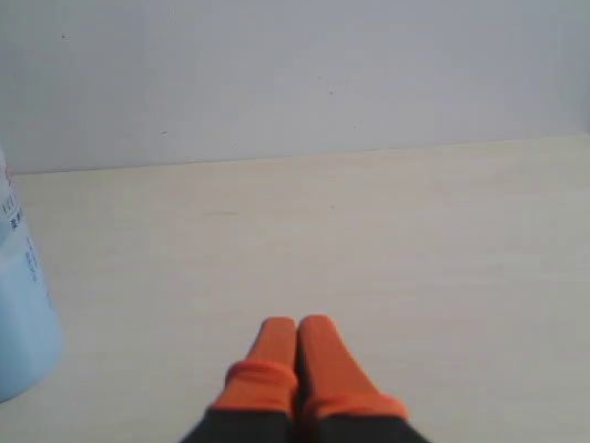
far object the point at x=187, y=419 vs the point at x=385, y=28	The point at x=385, y=28
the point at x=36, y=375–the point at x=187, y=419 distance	4.6 in
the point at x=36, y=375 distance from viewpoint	15.0 in
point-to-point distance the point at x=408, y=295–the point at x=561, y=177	11.5 in
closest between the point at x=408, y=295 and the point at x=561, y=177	The point at x=408, y=295
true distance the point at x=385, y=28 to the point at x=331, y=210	8.9 in
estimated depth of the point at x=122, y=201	24.2 in
